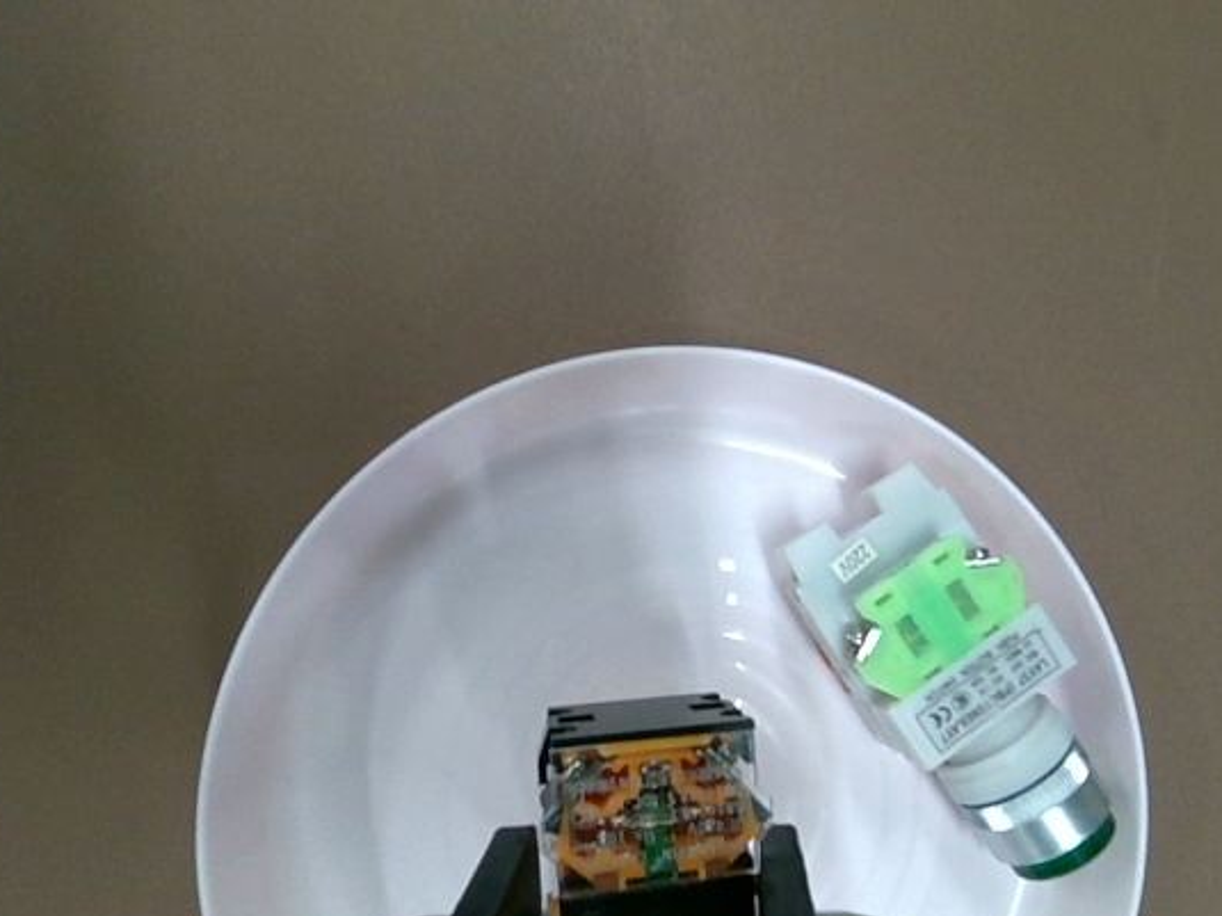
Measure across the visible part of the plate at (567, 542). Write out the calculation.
True size: about 17.4 cm
Opposite edges: (234, 656), (1127, 682)
Apparent size = sqrt((1127 - 234)^2 + (682 - 656)^2) = 893 px
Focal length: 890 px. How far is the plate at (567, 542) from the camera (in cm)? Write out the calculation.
Distance from the camera = focal length * true size / apparent size = 890 * 17.4 / 893 = 17.3 cm
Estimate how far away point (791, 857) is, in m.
0.144
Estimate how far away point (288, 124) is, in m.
0.184
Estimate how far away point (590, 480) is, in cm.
18.3
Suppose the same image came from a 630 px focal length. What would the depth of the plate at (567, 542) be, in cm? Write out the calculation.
Distance from the camera = focal length * true size / apparent size = 630 * 17.4 / 893 = 12.3 cm
